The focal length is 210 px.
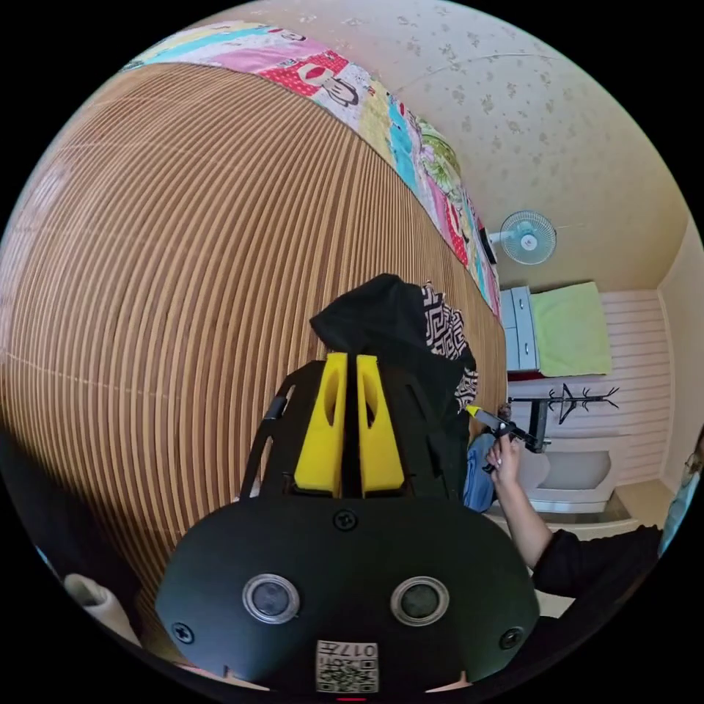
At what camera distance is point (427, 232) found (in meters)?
0.41

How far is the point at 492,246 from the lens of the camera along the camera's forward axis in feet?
3.65

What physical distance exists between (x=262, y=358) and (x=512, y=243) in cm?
157.8

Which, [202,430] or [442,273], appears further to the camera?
[442,273]

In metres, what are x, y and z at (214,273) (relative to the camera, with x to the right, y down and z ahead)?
(-0.109, -0.066, 0.128)

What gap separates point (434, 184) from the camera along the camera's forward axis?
578mm

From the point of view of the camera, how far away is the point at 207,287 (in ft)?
0.41

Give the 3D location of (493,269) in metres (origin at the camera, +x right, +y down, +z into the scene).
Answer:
(0.969, -0.629, 1.182)

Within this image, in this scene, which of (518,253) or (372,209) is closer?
(372,209)

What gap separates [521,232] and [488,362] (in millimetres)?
955

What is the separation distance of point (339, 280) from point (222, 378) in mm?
155

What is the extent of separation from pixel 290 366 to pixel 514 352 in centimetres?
238.0

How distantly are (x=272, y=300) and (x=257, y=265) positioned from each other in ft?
0.11

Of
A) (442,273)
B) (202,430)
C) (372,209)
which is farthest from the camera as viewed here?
(442,273)

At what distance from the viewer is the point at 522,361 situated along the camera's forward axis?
173.6cm

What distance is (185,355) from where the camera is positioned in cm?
11.5

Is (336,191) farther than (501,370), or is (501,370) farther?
(501,370)

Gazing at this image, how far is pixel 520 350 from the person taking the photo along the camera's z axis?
1767 millimetres

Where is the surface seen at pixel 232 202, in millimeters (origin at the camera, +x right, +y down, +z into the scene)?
(-109, -138, 131)

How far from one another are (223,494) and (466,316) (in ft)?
2.15

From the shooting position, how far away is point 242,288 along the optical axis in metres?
0.14

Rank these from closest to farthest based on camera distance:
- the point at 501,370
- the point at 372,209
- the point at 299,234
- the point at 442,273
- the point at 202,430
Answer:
the point at 202,430 → the point at 299,234 → the point at 372,209 → the point at 442,273 → the point at 501,370

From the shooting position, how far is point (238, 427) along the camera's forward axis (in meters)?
0.14
